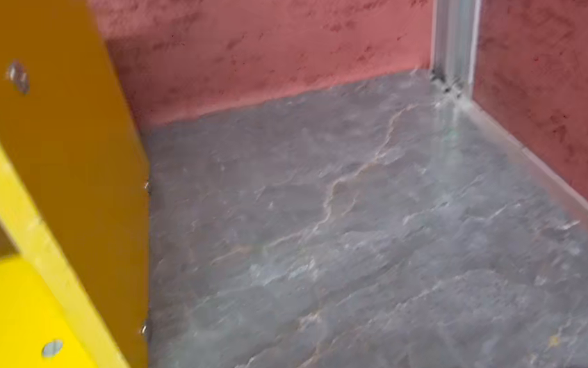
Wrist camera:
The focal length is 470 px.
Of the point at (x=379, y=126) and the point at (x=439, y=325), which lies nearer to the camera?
the point at (x=439, y=325)

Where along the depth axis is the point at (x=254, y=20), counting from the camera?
44.3 centimeters

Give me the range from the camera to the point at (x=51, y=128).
19.4 centimeters

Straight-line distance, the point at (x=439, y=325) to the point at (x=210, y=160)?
22.1 centimeters

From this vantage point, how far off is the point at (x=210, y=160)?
38.1 centimeters

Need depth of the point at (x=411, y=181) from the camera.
32.6 centimeters

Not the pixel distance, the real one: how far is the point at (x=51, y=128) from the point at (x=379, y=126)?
25.6 centimeters

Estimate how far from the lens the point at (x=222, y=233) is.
31.1 centimeters

